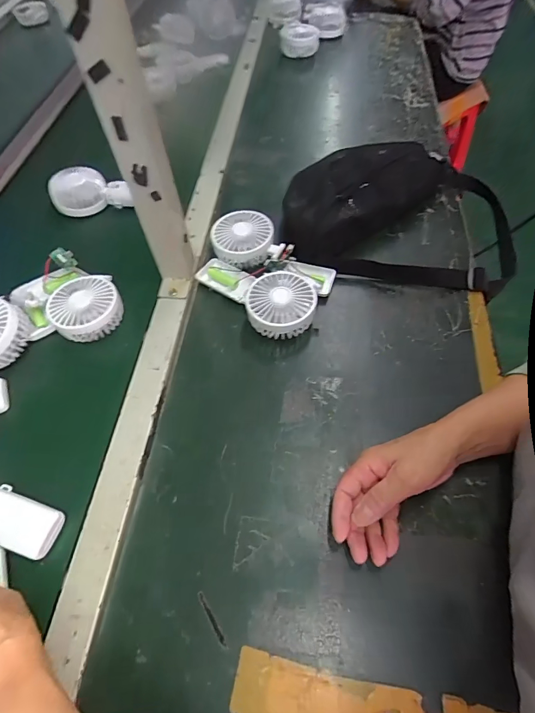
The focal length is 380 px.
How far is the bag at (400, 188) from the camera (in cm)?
56.1
